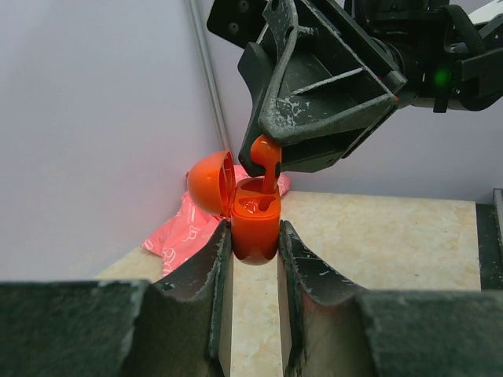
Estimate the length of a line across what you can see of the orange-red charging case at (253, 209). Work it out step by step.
Real size ≈ 4.6 cm
Opposite edges: (211, 155), (278, 241)
Size in the image = √((278 - 211)² + (241 - 155)²) = 109 px
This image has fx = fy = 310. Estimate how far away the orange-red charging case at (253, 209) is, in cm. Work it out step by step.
Distance = focal length · real size / size in the image = 310 · 4.6 / 109 = 13.1 cm
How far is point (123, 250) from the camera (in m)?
0.75
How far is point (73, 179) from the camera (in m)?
0.64
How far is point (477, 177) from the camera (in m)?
0.68
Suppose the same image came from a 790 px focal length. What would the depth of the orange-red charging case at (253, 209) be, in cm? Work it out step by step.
Distance = focal length · real size / size in the image = 790 · 4.6 / 109 = 33.3 cm
